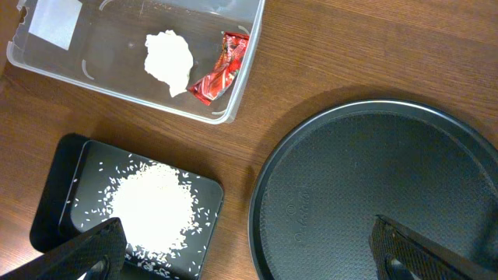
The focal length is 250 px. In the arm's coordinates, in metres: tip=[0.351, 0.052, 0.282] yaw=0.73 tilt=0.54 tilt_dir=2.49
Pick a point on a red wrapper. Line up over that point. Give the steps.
Red wrapper: pixel (212, 85)
Where the gripper would land: (271, 177)
Error right in the picture ≈ -0.088 m
Error up in the picture ≈ 0.136 m
Picture right, in the arm's axes = (cos(yaw), sin(yaw)) = (cos(0.73), sin(0.73)) = (0.745, 0.667)
Picture up, in the arm's axes = (-sin(yaw), cos(yaw)) = (-0.667, 0.745)
Move = error right × picture right + error up × picture up = -0.088 × (0.745, 0.667) + 0.136 × (-0.667, 0.745) = (-0.156, 0.043) m
New position = tip + move = (0.351, 0.052) + (-0.156, 0.043) = (0.195, 0.095) m
Distance to move = √((-0.156)² + 0.043²) = 0.162 m
Lined up before moving (within 0.02 m)? 0.162 ≥ 0.02, so no
